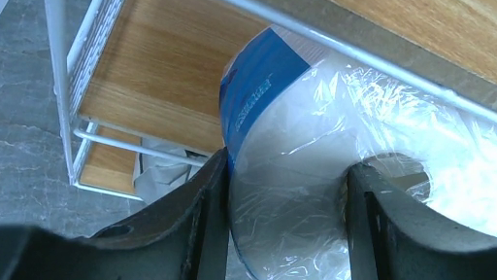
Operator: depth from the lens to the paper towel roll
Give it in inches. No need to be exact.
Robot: 5
